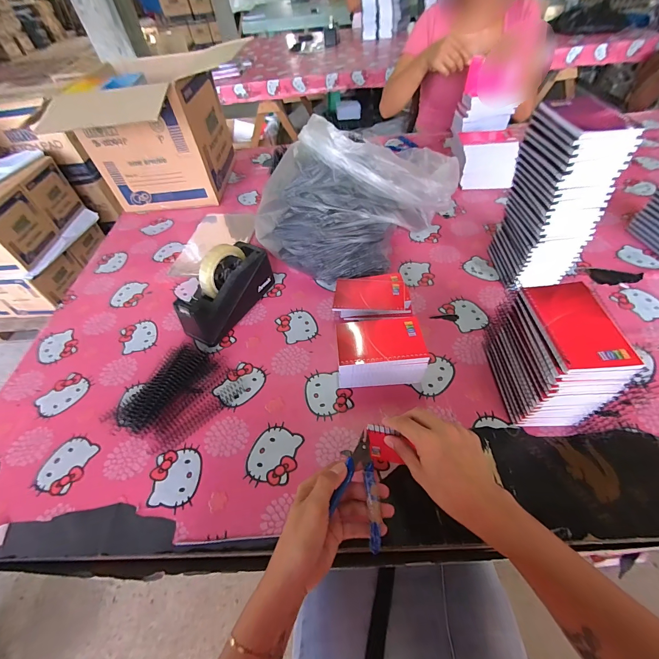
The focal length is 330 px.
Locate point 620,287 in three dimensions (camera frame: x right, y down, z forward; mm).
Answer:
(570, -82, 637)

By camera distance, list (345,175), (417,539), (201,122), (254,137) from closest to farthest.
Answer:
(417,539)
(345,175)
(201,122)
(254,137)

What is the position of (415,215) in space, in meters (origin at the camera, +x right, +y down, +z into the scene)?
(0.192, -0.256, 0.731)

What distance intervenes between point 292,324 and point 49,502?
1.472ft

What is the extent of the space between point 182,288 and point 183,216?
0.324 metres

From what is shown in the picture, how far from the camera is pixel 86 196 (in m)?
2.233

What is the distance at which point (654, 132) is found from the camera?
1037 millimetres

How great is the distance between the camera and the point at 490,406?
50.0 cm

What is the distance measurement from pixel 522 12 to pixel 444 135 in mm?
373

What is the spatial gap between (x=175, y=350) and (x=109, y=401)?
0.446ft

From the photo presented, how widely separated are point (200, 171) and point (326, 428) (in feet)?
2.563

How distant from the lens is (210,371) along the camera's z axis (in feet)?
1.886

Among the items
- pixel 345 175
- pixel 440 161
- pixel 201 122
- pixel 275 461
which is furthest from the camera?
pixel 201 122

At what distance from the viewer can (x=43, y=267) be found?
1.793 m

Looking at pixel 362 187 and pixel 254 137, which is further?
pixel 254 137

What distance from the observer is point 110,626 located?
107.1 cm

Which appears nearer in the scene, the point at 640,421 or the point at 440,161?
the point at 640,421

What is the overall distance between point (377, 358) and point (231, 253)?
13.67 inches

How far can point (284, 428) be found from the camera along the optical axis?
504 millimetres

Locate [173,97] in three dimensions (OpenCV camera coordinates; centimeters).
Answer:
(-36.0, -53.4, 74.8)

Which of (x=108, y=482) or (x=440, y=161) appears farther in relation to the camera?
(x=440, y=161)

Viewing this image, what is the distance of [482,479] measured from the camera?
0.327m

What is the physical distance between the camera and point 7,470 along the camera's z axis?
19.85 inches
